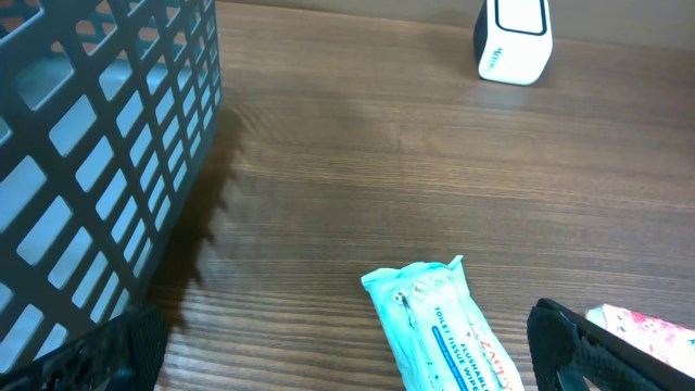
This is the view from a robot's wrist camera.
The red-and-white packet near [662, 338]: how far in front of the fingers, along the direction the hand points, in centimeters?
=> around 11.2 centimeters
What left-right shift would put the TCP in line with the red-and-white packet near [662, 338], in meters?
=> right by 0.228 meters
